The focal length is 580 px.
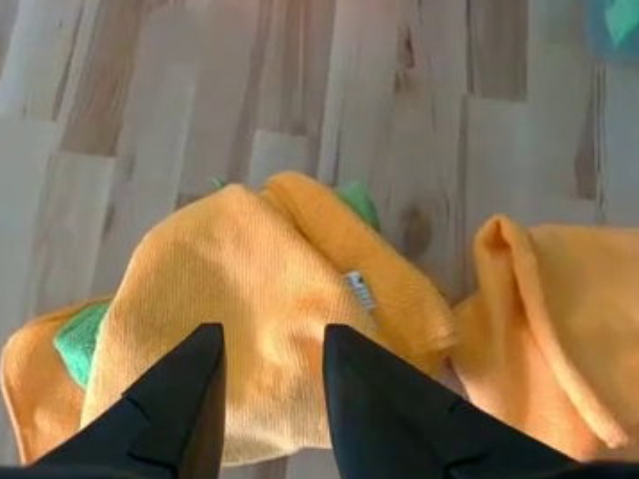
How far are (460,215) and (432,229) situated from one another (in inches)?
0.83

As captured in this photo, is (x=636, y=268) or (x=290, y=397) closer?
(x=290, y=397)

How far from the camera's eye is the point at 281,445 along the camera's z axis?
0.980ft

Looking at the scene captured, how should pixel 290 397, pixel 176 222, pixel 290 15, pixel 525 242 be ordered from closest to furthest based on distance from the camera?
1. pixel 290 397
2. pixel 176 222
3. pixel 525 242
4. pixel 290 15

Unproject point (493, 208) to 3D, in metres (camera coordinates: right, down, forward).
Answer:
(0.107, -0.019, 0.388)

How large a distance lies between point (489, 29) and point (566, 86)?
0.064 m

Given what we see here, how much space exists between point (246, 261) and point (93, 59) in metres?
0.193

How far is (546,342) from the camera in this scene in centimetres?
33.9

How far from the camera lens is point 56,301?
1.104 feet

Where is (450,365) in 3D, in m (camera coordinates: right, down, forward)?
(0.075, 0.075, 0.356)

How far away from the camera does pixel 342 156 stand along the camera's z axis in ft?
1.263

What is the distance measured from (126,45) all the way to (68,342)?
0.209 m

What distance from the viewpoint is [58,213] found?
1.151 ft

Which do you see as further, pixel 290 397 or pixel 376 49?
pixel 376 49

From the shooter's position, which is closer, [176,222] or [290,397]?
[290,397]

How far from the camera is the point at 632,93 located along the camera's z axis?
42.1 cm

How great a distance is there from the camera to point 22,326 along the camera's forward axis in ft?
1.082

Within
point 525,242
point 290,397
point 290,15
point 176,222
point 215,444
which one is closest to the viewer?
point 215,444

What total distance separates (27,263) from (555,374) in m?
0.315

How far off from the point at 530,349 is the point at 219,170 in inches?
8.38

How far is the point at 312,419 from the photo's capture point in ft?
0.949

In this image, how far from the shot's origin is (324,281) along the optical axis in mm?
294

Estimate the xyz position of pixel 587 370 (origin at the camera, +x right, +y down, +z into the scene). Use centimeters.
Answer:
(14.4, 7.2, 33.9)
